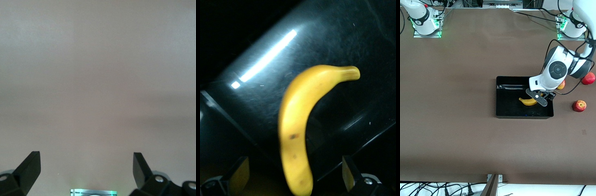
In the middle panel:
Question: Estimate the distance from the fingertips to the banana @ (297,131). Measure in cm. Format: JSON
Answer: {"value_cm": 3.4}

